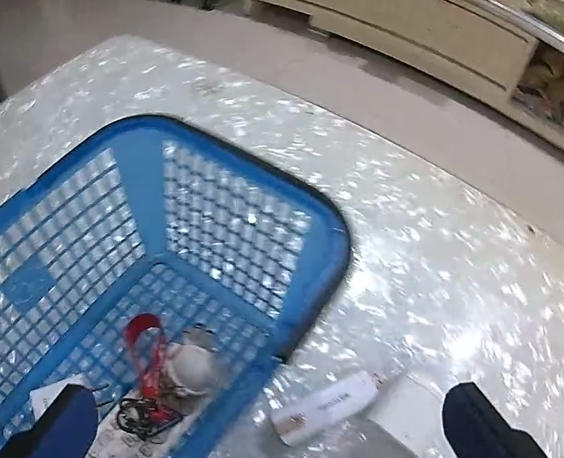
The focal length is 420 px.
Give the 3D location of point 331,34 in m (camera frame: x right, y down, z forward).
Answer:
(0.223, -0.879, 1.723)

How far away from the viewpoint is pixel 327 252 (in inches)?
8.96

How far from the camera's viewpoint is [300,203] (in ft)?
0.786

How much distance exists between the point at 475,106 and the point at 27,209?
165.6 cm

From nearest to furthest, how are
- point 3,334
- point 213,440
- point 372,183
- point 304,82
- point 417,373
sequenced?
point 213,440
point 3,334
point 417,373
point 372,183
point 304,82

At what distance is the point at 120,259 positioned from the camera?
0.322 meters

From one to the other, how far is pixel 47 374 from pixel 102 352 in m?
0.050

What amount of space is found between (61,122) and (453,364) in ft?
1.726

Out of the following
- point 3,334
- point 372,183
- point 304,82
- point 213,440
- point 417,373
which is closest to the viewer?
point 213,440

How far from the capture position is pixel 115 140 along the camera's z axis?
263mm

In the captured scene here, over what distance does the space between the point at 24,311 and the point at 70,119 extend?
31.5cm

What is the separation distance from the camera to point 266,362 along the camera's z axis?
17.4 centimetres

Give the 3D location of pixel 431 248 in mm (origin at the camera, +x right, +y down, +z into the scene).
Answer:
(156, 19, 413)

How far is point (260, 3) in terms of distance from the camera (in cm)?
179.2

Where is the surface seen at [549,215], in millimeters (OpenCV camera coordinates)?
(897, -65, 1190)

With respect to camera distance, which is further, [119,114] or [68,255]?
[119,114]

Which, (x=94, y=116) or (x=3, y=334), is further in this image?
(x=94, y=116)

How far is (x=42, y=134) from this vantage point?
1.495 ft

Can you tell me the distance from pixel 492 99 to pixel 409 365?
1469 millimetres

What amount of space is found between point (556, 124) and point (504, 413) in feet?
5.037

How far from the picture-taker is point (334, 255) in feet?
0.713

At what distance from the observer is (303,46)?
1.624m
